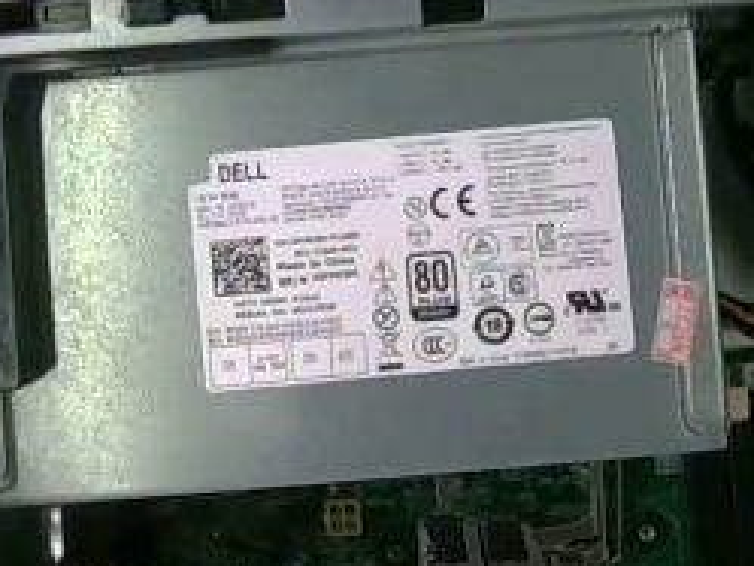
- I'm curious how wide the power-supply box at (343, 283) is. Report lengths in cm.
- Approximately 7.6 cm.
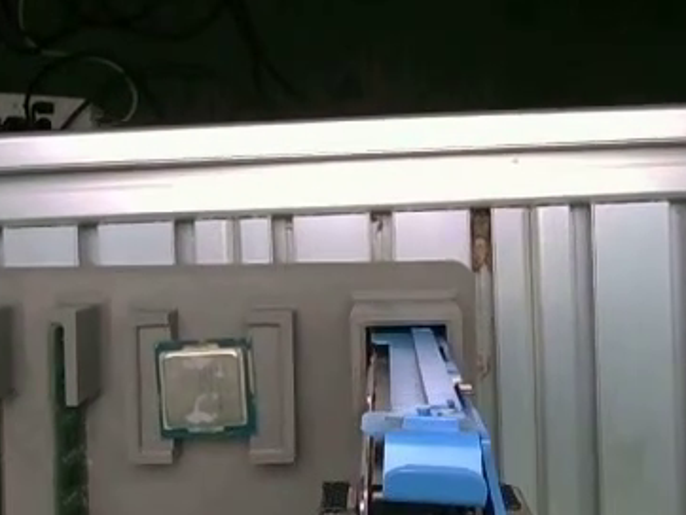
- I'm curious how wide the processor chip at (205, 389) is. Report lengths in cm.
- Approximately 3.5 cm.
